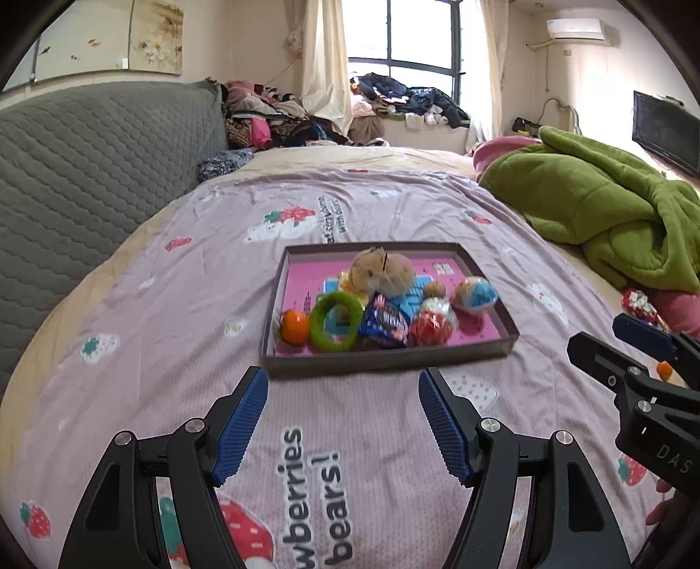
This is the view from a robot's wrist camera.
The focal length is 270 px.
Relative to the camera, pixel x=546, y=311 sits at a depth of 33.5 cm.
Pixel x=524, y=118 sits 208.5 cm from the camera.
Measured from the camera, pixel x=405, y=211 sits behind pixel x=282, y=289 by 21.8 cm.
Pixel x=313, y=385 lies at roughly 27.0 cm from the camera.
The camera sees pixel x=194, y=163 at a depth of 100.6 cm.
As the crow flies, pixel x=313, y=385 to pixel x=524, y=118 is 355.2 cm.
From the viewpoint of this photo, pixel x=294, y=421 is 23.8 cm away.
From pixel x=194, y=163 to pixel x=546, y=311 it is 138.5 cm.
